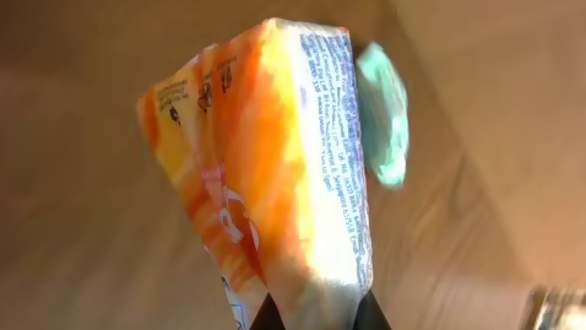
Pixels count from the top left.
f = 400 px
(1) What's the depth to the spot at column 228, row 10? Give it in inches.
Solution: 11.6 in
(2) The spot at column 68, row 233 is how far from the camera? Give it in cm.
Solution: 21.1 cm
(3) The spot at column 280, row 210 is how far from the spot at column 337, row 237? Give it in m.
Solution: 0.012 m
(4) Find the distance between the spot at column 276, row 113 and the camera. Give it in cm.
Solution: 6.7 cm
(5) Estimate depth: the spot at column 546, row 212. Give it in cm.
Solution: 48.5 cm
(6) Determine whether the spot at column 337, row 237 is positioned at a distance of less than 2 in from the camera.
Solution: No
